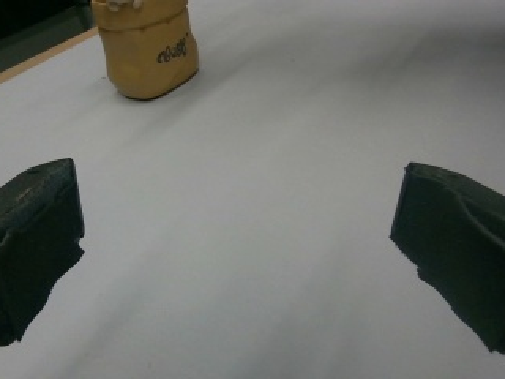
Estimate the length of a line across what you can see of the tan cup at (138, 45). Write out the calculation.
Actual size ≈ 7.3 cm
Edges: (107, 53), (191, 34)
Size in the image = √((191 - 107)² + (53 - 34)²) = 86 px
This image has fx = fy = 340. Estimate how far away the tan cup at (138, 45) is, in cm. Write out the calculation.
Distance = focal length · actual size / size in the image = 340 · 7.3 / 86 = 28.9 cm
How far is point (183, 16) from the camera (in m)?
0.283
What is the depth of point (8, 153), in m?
0.275
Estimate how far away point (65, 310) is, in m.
0.163
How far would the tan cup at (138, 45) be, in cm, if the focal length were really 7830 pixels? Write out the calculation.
Distance = focal length · actual size / size in the image = 7830 · 7.3 / 86 = 664.6 cm
